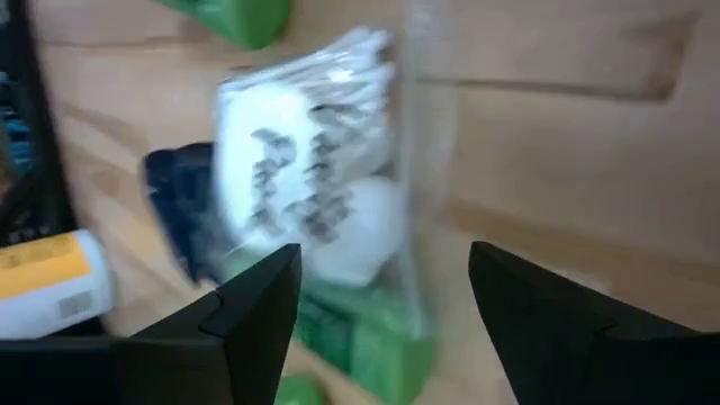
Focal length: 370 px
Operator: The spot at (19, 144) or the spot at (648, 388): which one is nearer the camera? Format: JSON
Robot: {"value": "spot at (648, 388)"}
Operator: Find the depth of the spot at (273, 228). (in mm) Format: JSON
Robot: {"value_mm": 139}
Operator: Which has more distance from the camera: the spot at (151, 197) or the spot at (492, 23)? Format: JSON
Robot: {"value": "spot at (151, 197)"}
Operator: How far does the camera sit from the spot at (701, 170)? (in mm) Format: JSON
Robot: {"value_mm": 77}
